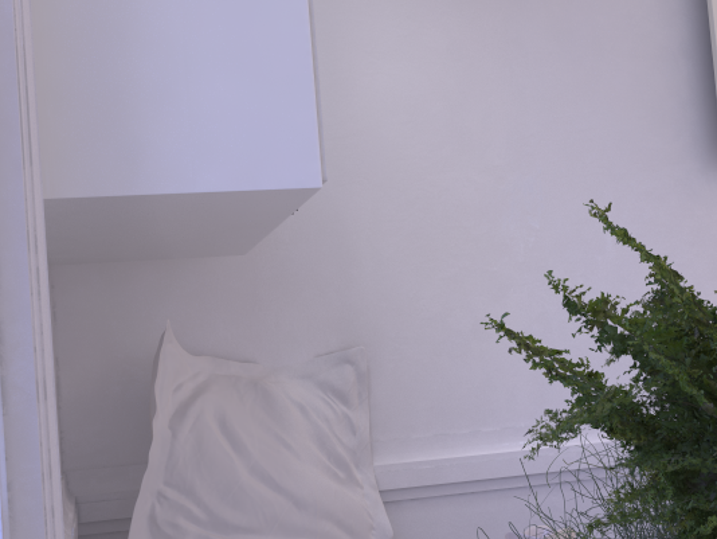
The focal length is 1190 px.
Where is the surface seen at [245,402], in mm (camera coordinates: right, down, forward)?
(-230, 270, 2423)

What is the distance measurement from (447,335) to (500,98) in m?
0.56

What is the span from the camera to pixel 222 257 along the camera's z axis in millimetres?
2553

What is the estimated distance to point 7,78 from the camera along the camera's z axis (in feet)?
4.46

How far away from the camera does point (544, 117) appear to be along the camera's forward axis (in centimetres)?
275

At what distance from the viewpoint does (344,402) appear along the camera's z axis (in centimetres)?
255

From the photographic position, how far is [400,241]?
2.64m

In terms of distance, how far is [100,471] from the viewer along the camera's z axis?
2449mm

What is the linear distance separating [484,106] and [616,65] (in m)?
0.35

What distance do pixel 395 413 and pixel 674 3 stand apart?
47.2 inches

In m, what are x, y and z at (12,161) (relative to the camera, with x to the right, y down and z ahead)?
(-0.39, -0.12, 1.35)

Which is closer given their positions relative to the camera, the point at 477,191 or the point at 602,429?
the point at 602,429

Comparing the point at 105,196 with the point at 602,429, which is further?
the point at 105,196

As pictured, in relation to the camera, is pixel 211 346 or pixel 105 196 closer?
pixel 105 196

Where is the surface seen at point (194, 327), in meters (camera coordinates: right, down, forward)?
(-0.35, 0.12, 2.52)

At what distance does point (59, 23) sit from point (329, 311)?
3.73 ft

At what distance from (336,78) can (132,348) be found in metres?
0.74

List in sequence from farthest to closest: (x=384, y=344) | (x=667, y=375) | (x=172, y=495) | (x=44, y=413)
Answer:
(x=384, y=344)
(x=172, y=495)
(x=44, y=413)
(x=667, y=375)

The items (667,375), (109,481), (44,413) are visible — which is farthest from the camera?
(109,481)

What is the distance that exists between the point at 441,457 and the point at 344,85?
2.79 ft

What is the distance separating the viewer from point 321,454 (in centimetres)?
245

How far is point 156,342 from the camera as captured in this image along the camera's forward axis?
2.51 m

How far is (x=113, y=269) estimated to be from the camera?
2.50m
